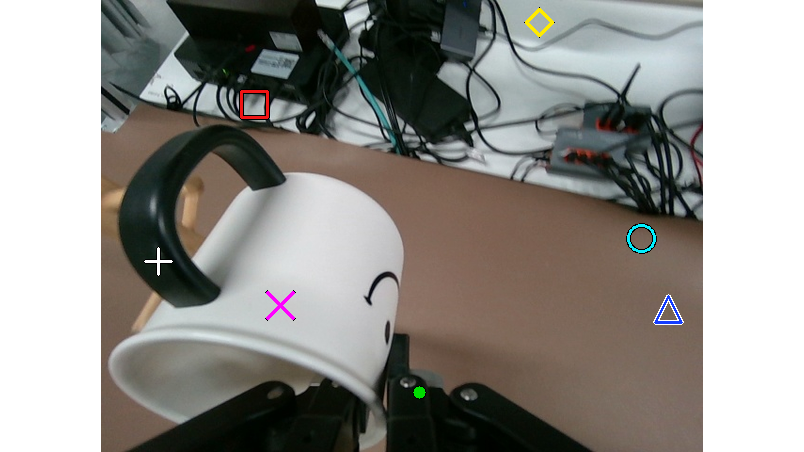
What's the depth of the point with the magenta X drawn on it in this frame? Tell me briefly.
Approximately 11.3 cm.
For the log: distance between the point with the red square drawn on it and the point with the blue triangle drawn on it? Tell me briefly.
They're about 70.1 cm apart.
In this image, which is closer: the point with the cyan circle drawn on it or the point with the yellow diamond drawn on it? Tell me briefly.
Closer: the point with the cyan circle drawn on it
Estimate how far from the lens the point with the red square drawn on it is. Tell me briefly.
Depth: 64.4 cm.
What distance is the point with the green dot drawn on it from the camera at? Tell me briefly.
11.5 cm from the camera.
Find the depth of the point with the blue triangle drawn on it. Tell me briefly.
44.2 cm from the camera.
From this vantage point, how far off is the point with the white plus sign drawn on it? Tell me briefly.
It's 9.5 cm away.
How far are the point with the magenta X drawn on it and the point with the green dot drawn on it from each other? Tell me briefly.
roughly 5.1 cm
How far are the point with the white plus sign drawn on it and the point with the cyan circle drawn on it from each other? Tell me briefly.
54.0 cm or so.
